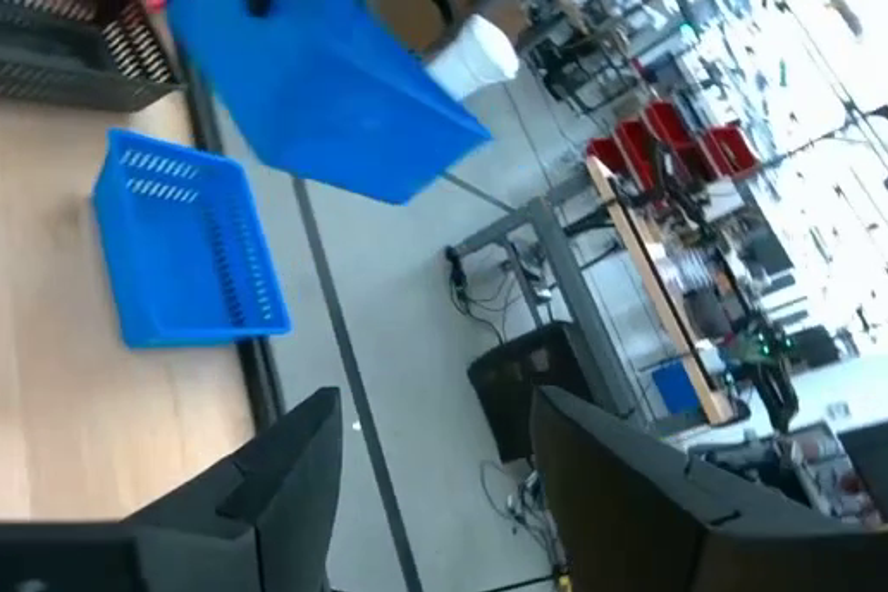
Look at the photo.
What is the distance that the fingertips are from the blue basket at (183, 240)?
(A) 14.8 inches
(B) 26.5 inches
A

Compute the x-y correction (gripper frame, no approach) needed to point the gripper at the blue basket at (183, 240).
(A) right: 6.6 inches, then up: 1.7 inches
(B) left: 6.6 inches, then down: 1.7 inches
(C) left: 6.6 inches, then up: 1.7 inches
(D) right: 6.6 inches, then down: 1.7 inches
B

